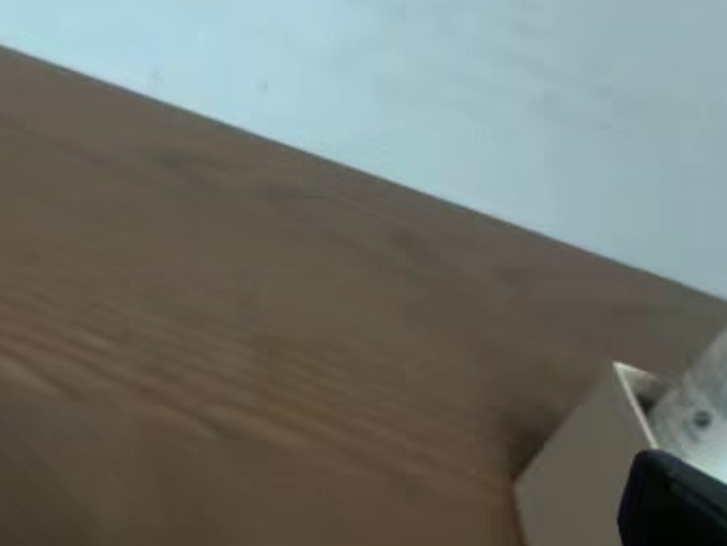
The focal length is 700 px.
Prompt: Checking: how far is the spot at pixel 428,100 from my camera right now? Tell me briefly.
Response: About 59.9 centimeters.

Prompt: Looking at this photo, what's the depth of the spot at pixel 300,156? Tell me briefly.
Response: Its depth is about 60.5 centimeters.

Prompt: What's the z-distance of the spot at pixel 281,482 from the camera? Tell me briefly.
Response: About 31.6 centimeters.

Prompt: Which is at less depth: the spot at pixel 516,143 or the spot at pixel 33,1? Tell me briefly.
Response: The closer one is the spot at pixel 33,1.

